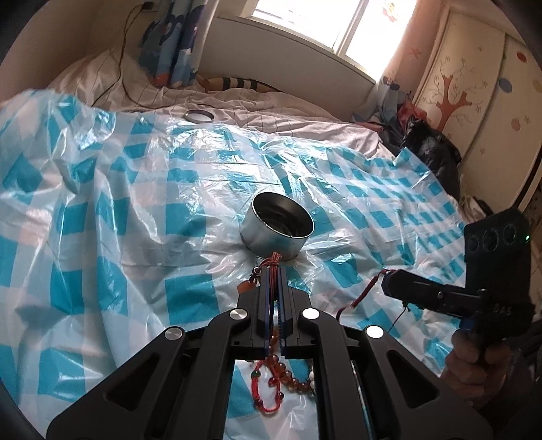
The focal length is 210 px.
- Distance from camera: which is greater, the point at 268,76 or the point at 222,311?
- Looks like the point at 268,76.
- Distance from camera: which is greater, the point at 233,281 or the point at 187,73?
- Looks like the point at 187,73.
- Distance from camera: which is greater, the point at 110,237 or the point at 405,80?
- Looks like the point at 405,80.
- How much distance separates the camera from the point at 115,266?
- Close to 17.1 centimeters.
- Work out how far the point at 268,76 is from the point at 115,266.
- Around 110.9 centimeters, point to point.
